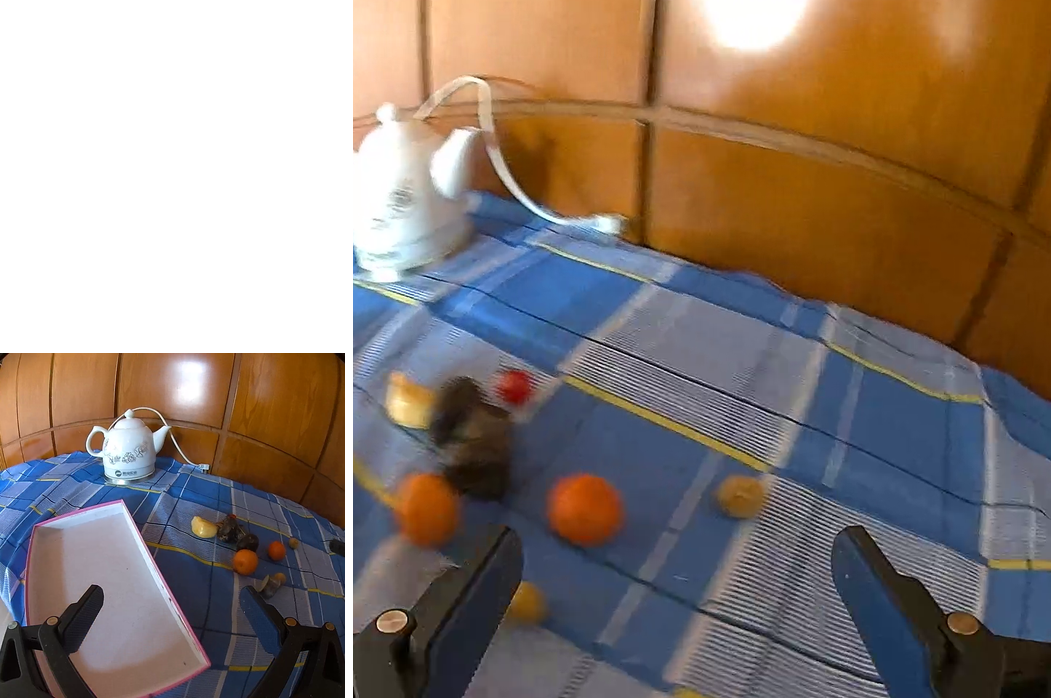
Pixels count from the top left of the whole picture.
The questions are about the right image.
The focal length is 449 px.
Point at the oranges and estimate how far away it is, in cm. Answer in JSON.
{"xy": [586, 509], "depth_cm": 22.6}
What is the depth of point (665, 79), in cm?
37.0
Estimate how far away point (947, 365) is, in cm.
38.2
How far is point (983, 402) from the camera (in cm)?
33.7
